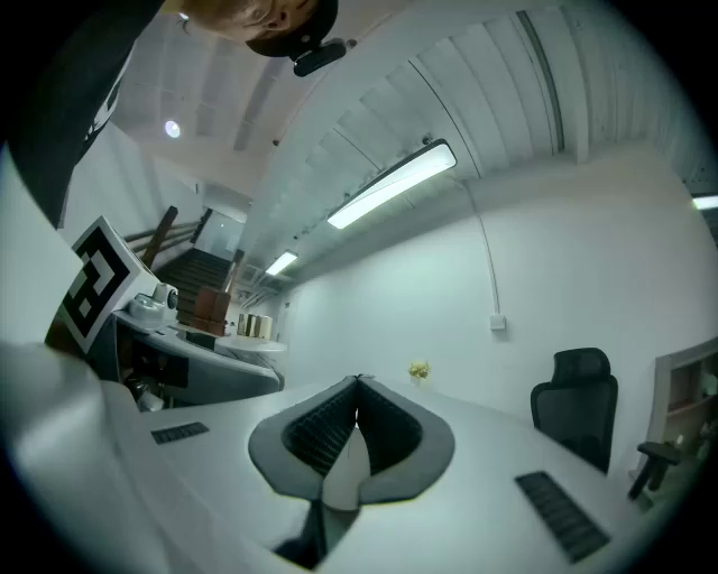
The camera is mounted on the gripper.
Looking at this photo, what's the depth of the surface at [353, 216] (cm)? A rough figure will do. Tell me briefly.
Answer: The surface at [353, 216] lies at roughly 149 centimetres from the camera.
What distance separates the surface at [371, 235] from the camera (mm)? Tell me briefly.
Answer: The distance between the lens and the surface at [371, 235] is 2150 millimetres.
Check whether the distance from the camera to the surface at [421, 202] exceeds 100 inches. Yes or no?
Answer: no
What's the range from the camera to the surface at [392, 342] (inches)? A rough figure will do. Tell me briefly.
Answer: In this image, the depth of the surface at [392, 342] is roughly 53 inches.
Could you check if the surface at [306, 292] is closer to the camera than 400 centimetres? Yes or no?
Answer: yes
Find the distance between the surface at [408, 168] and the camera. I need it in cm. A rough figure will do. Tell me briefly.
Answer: Measured from the camera, the surface at [408, 168] is 98 centimetres away.
